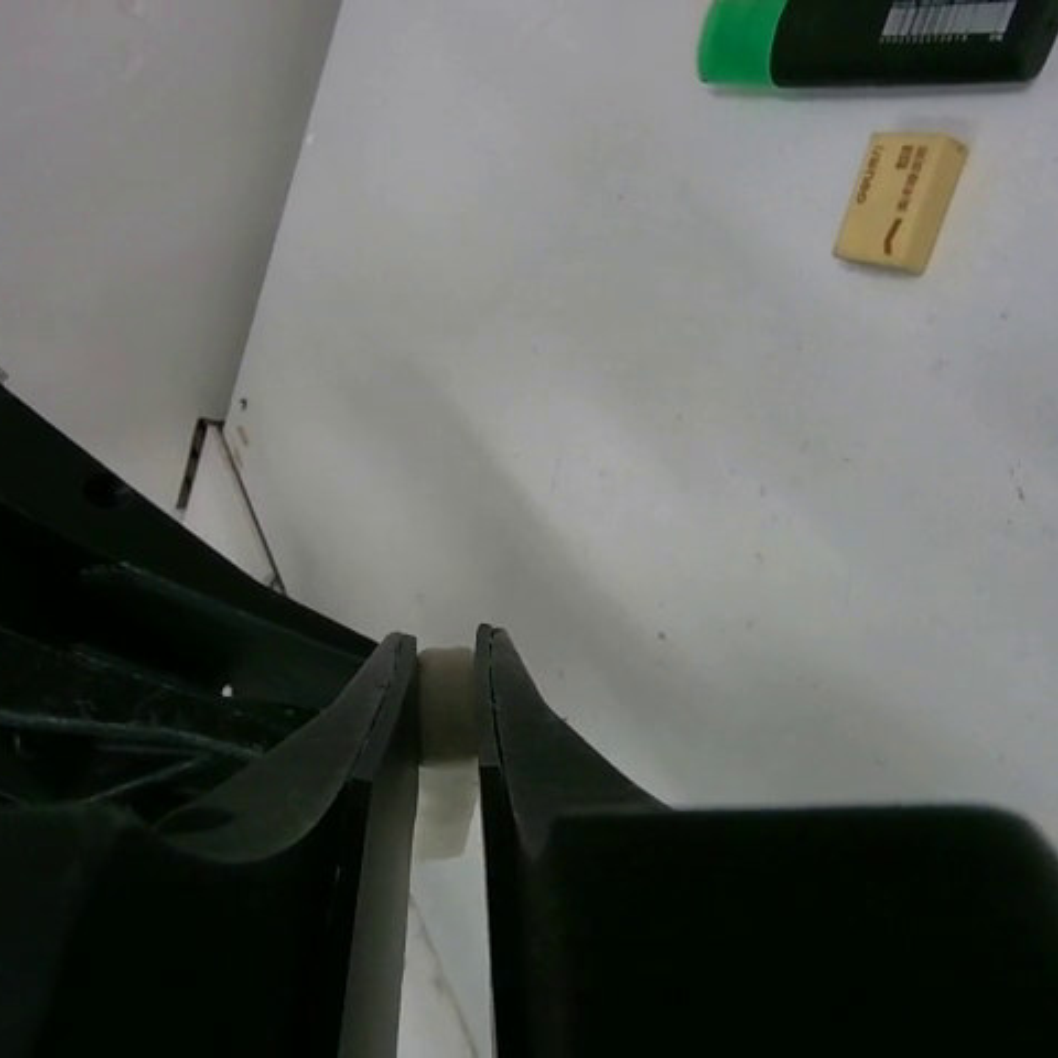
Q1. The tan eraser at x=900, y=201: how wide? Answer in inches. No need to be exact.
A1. 1

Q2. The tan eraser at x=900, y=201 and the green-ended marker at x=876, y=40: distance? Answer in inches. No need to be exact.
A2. 2

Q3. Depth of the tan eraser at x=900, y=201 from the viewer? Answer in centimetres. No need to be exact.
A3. 22

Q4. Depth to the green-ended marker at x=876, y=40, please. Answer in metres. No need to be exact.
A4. 0.22

